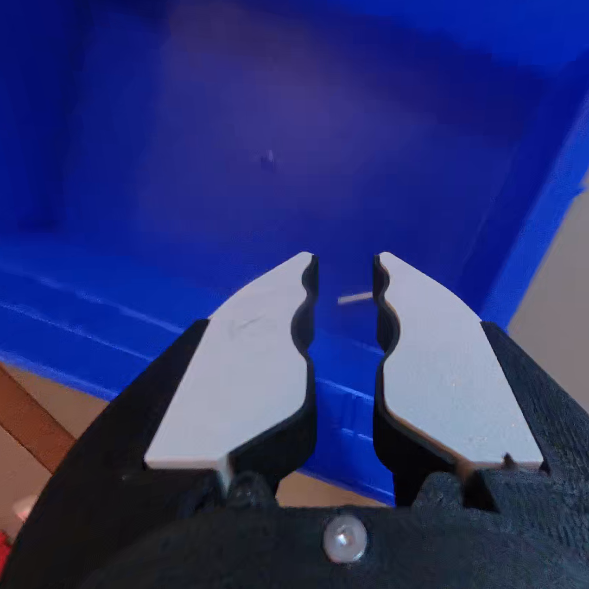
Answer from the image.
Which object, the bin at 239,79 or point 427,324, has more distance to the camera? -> the bin at 239,79
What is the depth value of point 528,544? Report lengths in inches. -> 1.8 in
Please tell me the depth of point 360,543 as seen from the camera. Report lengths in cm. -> 5.1 cm
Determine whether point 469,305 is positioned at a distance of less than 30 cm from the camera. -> yes
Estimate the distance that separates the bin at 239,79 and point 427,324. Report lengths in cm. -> 18.8 cm
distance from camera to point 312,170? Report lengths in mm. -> 217 mm
